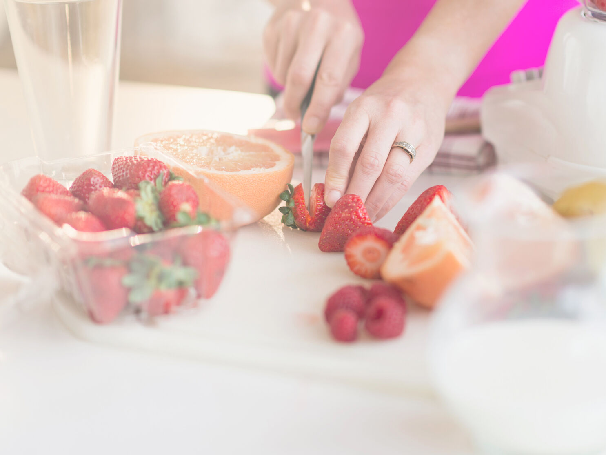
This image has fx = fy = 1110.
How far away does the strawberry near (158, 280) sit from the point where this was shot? 28 inches
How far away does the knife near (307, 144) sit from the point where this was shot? 38 inches
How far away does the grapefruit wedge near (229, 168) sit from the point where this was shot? 36 inches
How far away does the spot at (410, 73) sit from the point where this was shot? 38 inches
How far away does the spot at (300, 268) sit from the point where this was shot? 33 inches
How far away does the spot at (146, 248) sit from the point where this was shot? 28 inches
